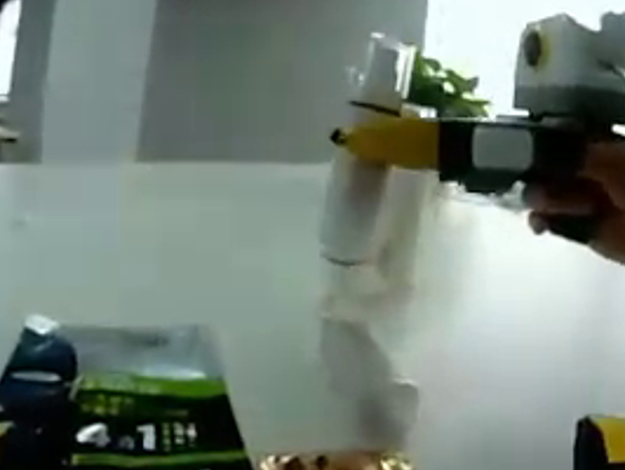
In this image, which is closer: point column 261, row 81 or point column 243, row 280?
Point column 243, row 280

Would point column 487, row 278 be farther from the viewpoint than point column 158, row 109?
No

Tell me the distance from the viewpoint to point column 57, row 297.
About 32 centimeters

how far behind point column 447, row 8, depth-wise, is point column 128, row 153?
About 49 centimeters

If I drew a straight line from point column 243, row 280 to point column 57, row 297, how long would it be?
About 16 centimeters

